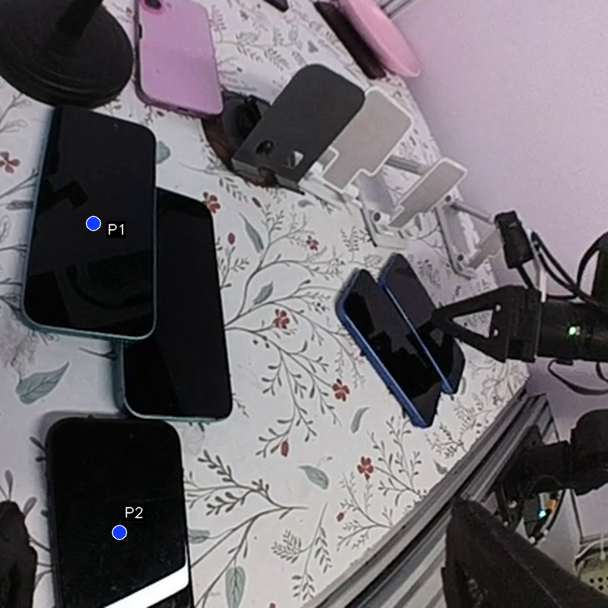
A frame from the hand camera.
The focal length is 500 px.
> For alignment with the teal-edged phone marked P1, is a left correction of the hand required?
yep
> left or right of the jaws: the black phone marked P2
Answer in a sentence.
The lateral correction needed for the black phone marked P2 is to the left.
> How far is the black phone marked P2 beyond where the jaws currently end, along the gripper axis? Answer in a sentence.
Looking down the gripper's axis, the fingertips are behind the black phone marked P2 by 7.8 cm.
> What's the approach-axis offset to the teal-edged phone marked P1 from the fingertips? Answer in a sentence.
The teal-edged phone marked P1 lies ahead of the gripper tips, along the gripper axis, by 18.9 cm.
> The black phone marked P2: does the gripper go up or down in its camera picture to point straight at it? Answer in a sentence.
Aiming the end effector at the black phone marked P2 requires, in the camera image, a move down.
